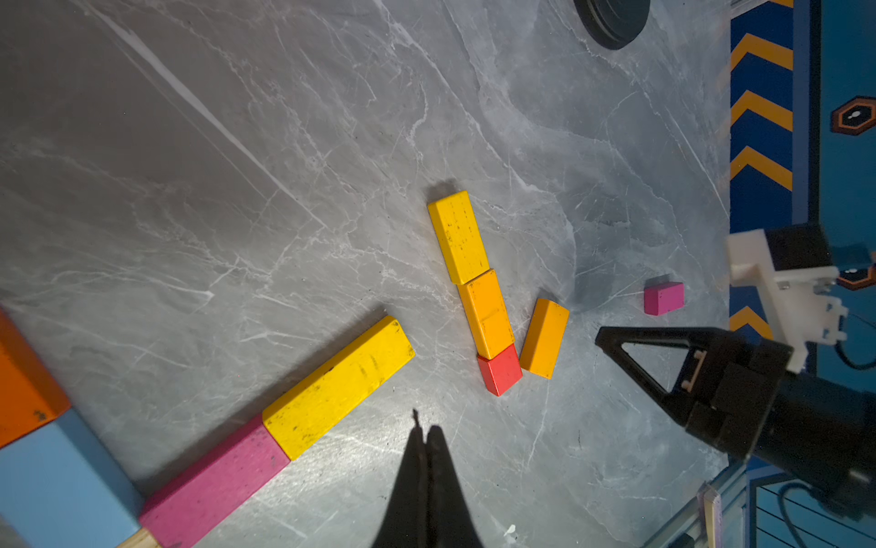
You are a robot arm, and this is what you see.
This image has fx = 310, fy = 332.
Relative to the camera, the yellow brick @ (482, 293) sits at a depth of 23 centimeters.
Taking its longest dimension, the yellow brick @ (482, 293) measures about 6 centimeters.
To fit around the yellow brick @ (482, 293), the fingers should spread 3 centimeters.
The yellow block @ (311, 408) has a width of 3 centimeters.
